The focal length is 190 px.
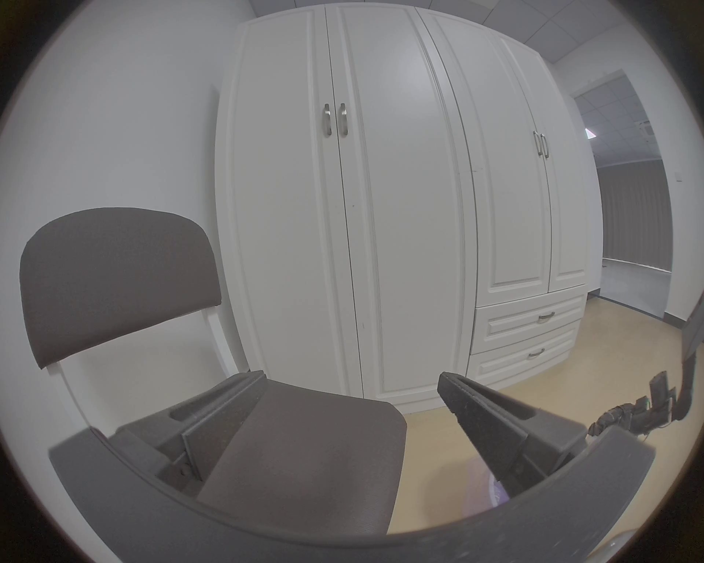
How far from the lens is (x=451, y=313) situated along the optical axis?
567 mm

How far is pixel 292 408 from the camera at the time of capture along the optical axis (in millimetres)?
262

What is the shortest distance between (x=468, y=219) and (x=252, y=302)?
71.0cm

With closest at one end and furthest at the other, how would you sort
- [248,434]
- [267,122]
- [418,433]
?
1. [248,434]
2. [267,122]
3. [418,433]

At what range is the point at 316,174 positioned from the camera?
47.5 cm

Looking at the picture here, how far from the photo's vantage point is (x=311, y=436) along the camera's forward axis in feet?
0.682

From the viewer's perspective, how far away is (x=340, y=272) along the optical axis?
533mm

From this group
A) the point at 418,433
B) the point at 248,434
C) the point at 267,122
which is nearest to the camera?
the point at 248,434

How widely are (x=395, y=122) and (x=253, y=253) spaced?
22.41 inches

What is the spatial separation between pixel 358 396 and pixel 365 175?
72.3 cm

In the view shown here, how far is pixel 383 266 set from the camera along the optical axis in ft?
1.744

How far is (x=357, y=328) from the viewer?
1.869ft

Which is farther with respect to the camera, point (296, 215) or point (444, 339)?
point (444, 339)

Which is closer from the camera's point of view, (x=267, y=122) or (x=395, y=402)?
(x=267, y=122)

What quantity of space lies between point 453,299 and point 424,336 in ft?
0.489

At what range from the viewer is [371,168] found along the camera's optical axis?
0.474 meters

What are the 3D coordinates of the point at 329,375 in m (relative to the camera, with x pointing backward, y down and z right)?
(-0.605, 0.315, -0.077)

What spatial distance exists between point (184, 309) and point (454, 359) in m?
0.787

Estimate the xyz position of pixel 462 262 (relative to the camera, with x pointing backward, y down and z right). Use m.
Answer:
(-0.533, -0.064, 0.341)

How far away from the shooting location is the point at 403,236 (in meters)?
0.515

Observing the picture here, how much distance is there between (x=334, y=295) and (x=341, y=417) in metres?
0.345

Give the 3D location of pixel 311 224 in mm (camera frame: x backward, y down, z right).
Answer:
(-503, -162, -112)

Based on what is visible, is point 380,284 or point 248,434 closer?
point 248,434
